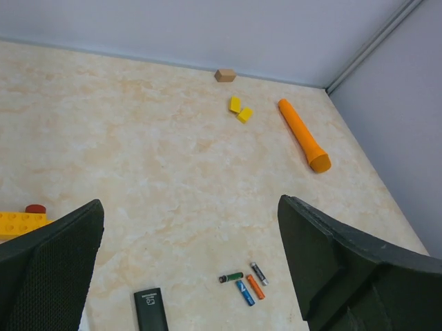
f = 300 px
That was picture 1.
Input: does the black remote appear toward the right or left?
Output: Left
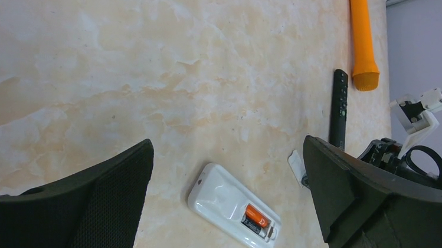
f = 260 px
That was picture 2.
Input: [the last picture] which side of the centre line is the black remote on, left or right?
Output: Right
